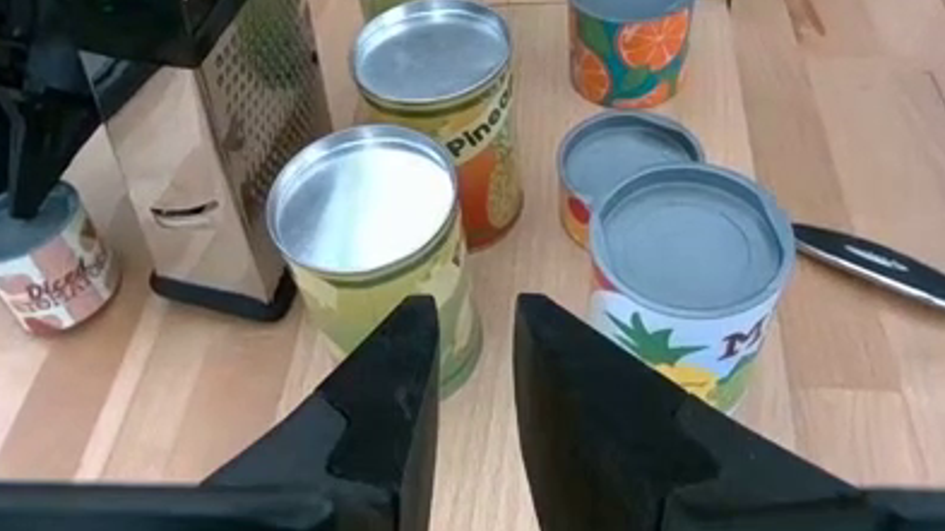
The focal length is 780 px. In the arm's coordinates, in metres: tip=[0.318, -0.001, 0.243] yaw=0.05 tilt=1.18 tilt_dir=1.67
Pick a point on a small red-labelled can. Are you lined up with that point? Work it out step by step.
Small red-labelled can: pixel (623, 142)
Spot straight below the gripper: below the image
Gap right in the image ≈ 0.076 m
Gap up in the image ≈ 0.214 m
Image right, in the arm's axes = (cos(yaw), sin(yaw)) = (cos(0.05), sin(0.05)) = (0.999, 0.050)
Image up, in the arm's axes = (-sin(yaw), cos(yaw)) = (-0.050, 0.999)
Move = gap right * image right + gap up * image up = 0.076 * (0.999, 0.050) + 0.214 * (-0.050, 0.999) = (0.065, 0.218) m
New position = tip + move = (0.318, -0.001) + (0.065, 0.218) = (0.383, 0.217) m
Length of the move = sqrt(0.065^2 + 0.218^2) = 0.227 m
Lined up (within 0.02 m)? 0.227 >= 0.02, so no
